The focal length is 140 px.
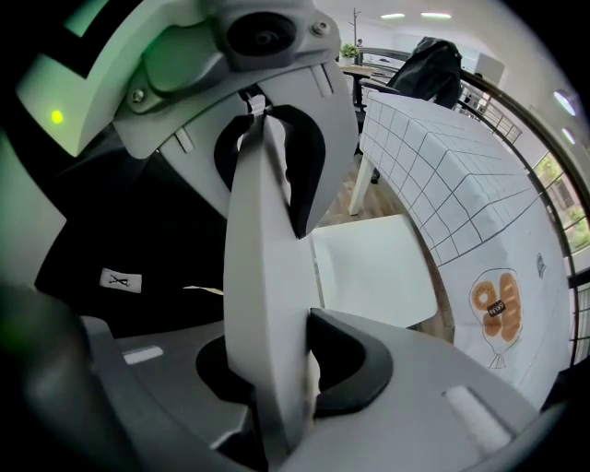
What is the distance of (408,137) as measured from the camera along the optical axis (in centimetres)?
24.2

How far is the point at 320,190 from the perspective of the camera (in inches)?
3.28

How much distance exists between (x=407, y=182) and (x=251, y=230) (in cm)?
44.5

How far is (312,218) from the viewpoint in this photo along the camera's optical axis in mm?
99

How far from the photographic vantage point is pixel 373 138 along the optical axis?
0.386m

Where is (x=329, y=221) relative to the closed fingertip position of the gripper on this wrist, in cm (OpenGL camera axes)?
(25.5, 18.1, -86.0)

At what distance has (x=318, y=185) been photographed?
3.17 inches

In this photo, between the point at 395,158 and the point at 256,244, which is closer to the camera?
the point at 256,244

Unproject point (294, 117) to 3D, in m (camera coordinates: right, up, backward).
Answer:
(0.000, 0.055, -0.051)

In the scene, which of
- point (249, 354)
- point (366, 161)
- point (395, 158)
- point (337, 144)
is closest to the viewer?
point (249, 354)

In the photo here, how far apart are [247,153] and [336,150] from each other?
0.049 metres

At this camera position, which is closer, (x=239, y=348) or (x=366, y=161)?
(x=239, y=348)

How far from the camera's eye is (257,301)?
0.167ft

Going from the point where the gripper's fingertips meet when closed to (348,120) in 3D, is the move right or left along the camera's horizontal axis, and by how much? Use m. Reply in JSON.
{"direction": "right", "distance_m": 0.034}

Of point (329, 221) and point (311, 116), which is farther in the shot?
point (329, 221)

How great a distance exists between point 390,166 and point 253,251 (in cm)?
49.6

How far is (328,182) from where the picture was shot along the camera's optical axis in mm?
80

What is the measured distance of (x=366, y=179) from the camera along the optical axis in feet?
2.042

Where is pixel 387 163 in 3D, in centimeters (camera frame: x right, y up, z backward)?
(29.9, 24.5, -36.7)

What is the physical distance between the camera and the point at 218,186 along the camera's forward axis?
70mm

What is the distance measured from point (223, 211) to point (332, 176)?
0.232ft

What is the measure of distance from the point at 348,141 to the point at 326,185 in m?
0.028

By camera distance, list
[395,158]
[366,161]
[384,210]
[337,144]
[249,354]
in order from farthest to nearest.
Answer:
[384,210], [366,161], [395,158], [337,144], [249,354]

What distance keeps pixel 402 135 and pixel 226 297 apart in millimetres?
476

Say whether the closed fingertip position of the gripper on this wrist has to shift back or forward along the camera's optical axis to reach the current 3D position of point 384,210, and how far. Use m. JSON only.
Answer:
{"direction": "forward", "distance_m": 0.789}

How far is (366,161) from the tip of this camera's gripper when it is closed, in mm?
665

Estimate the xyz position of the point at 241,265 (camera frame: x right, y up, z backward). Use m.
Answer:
(-0.024, -0.011, -0.060)
